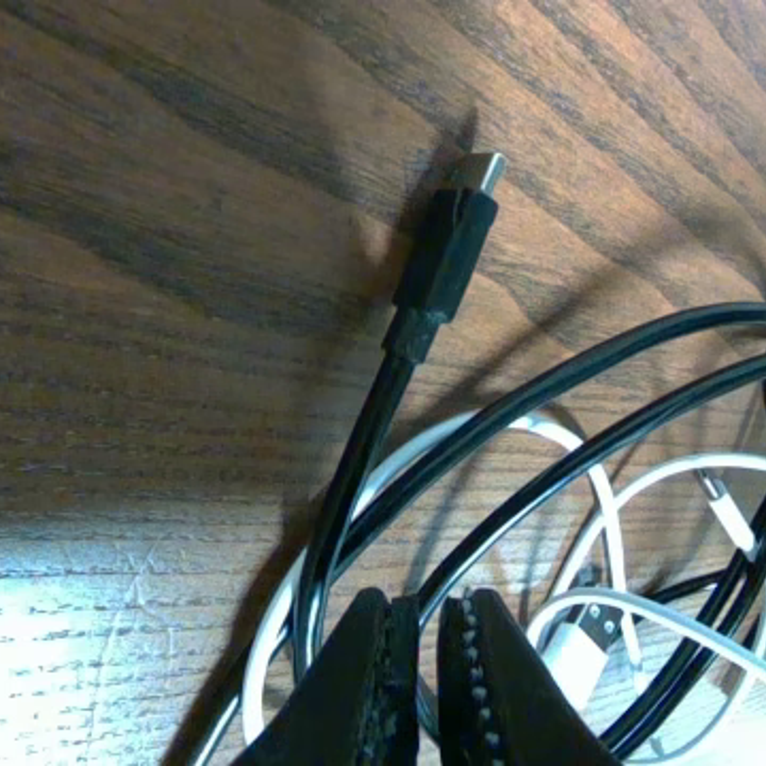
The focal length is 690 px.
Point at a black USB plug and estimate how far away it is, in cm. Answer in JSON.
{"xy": [460, 213], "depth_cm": 10.0}
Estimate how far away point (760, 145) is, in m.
0.153
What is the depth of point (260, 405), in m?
0.097
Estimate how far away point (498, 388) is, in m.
0.126
